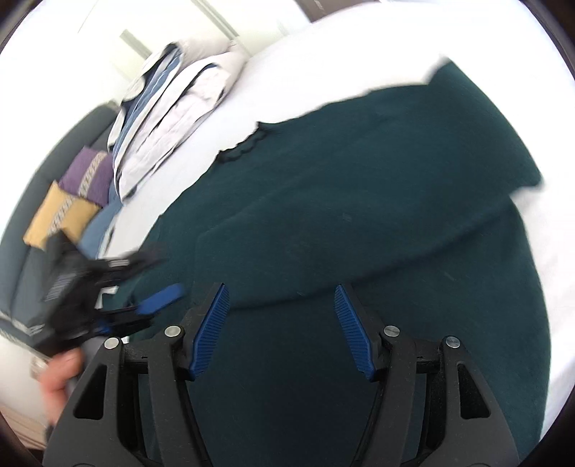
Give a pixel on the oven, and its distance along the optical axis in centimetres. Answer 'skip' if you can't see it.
skip
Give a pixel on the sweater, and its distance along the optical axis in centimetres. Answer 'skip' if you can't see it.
column 359, row 179, 15.7 cm
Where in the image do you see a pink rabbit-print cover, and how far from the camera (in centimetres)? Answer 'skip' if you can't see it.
skip
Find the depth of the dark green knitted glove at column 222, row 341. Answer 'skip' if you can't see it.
skip
